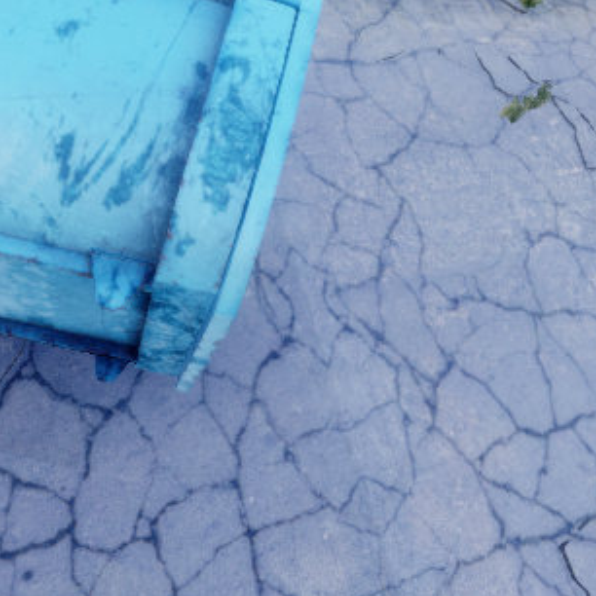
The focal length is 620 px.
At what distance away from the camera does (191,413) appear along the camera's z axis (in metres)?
4.63

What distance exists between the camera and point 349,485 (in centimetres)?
474

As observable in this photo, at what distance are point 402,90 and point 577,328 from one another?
9.94 feet

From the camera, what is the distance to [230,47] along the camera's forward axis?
7.95 feet

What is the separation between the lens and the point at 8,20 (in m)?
2.36

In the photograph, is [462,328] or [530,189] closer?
[462,328]

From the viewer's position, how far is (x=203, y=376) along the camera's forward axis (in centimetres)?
475

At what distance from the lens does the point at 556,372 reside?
5.61 meters

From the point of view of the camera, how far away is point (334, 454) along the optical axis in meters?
4.79

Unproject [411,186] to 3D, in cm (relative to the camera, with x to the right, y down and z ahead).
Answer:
(114, -113, 601)

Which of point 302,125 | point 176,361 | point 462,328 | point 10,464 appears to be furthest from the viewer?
point 302,125

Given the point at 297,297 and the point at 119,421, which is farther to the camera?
the point at 297,297

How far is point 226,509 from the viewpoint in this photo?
4461mm

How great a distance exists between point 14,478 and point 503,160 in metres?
5.26

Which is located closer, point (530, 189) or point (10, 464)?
point (10, 464)

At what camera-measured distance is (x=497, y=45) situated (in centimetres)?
734

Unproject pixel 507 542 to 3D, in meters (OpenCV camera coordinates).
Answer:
(1.56, 1.74, 4.90)

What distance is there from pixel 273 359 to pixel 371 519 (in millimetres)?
1301

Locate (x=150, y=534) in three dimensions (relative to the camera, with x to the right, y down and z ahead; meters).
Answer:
(-0.89, 1.42, 4.29)

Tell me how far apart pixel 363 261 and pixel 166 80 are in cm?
328

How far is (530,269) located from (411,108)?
2.11 metres

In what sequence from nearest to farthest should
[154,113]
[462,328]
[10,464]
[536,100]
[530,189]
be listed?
[154,113]
[10,464]
[462,328]
[530,189]
[536,100]

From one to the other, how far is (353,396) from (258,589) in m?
1.42
